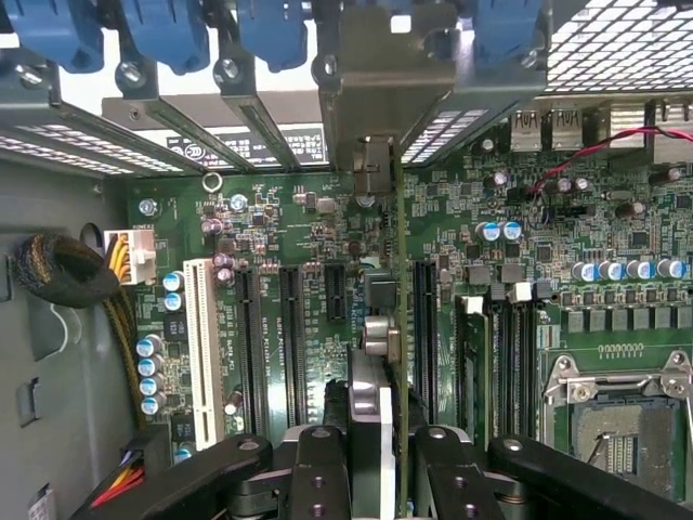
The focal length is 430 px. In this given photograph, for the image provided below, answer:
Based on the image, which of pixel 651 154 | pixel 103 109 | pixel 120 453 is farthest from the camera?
pixel 120 453

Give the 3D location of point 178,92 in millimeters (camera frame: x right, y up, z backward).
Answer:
(-36, 37, -90)

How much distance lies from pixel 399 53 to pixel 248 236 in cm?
12.9

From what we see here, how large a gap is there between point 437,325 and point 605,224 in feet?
0.30

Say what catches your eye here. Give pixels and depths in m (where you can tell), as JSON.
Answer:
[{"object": "green motherboard", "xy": [326, 217], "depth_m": 0.197}, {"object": "CPU socket", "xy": [623, 423], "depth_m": 0.204}, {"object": "gpu", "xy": [402, 324]}]

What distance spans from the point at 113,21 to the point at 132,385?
16.7 cm

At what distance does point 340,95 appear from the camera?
0.09 meters

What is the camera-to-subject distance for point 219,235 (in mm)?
197

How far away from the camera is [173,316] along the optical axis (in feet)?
0.64

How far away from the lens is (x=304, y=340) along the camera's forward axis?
0.20 meters

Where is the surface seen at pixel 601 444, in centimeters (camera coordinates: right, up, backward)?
(12.4, -8.7, -20.5)

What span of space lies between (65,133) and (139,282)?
8.1 cm

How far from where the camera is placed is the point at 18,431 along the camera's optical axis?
0.451 feet

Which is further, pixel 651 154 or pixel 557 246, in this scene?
pixel 557 246

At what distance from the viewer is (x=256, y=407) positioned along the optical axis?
20.0 centimetres

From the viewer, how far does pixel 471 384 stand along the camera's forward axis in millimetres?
191

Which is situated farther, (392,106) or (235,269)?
(235,269)

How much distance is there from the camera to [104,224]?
189 mm
